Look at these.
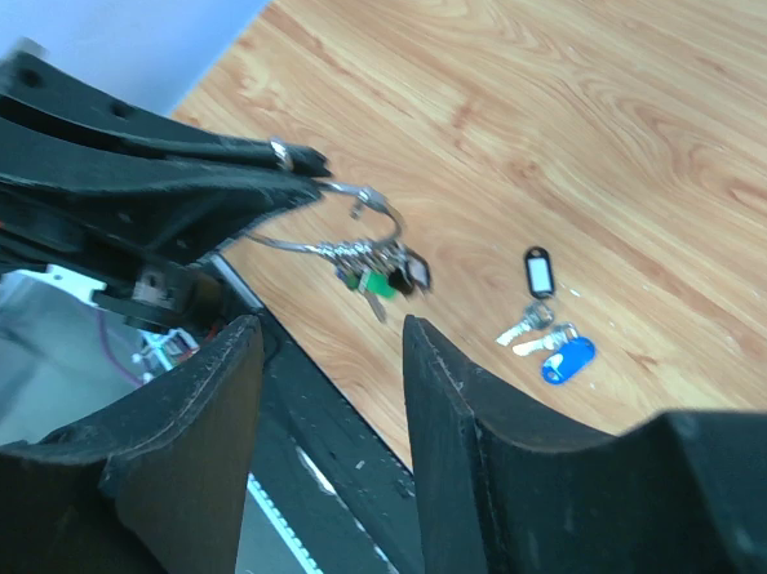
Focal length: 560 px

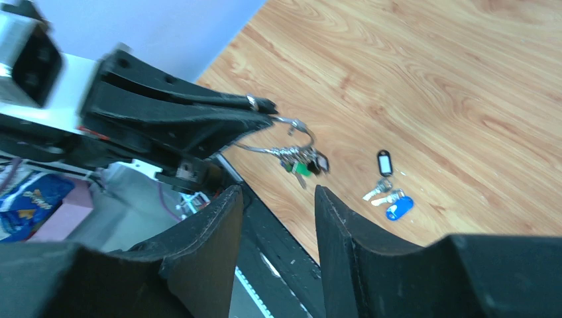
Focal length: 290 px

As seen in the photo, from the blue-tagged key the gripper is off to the left.
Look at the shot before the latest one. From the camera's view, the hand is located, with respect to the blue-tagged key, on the left.
